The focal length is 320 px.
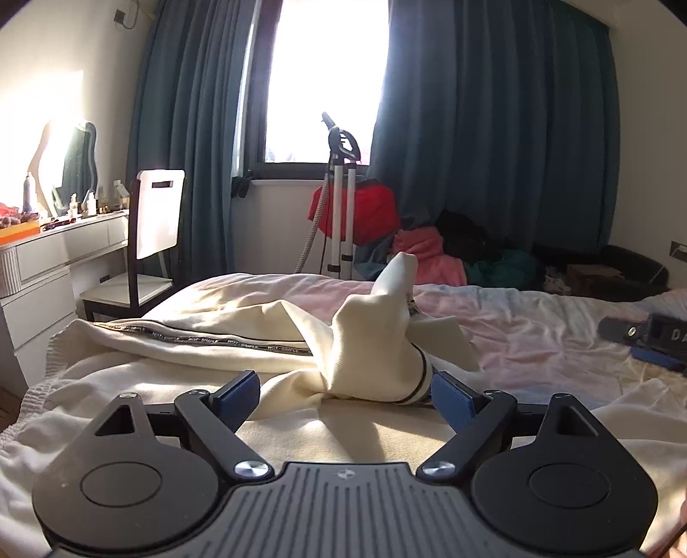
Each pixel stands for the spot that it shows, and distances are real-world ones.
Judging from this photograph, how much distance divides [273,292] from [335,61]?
1.690 meters

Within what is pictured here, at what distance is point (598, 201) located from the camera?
5.169 feet

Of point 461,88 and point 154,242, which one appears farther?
point 461,88

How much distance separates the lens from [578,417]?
69 millimetres

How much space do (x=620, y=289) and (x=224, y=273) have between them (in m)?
2.038

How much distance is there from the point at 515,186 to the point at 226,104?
173.0 cm

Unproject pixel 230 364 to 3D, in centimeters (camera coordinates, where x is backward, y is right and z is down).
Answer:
(-36.6, -13.9, 7.9)

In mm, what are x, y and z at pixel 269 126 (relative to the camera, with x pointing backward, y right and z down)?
(-1713, -456, -1043)

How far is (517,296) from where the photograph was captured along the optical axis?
68.1cm

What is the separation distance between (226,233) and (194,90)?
0.934 m

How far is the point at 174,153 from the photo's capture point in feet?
5.228

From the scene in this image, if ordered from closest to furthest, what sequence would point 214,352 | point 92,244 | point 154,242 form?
point 214,352 < point 92,244 < point 154,242

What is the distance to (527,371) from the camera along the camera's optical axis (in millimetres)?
404

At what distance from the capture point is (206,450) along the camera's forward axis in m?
0.067

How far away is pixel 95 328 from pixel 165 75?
195.3 cm

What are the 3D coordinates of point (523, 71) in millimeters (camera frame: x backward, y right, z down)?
(-1343, 1072, -1373)

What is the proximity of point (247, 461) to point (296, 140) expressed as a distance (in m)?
1.957

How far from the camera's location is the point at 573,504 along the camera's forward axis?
4.0 cm

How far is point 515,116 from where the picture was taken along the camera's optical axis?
4.755ft

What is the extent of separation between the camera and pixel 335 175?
115.5cm

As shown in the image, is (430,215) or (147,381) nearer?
(147,381)

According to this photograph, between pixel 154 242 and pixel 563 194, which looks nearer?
pixel 154 242

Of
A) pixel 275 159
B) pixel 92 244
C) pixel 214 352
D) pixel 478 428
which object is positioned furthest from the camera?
pixel 275 159
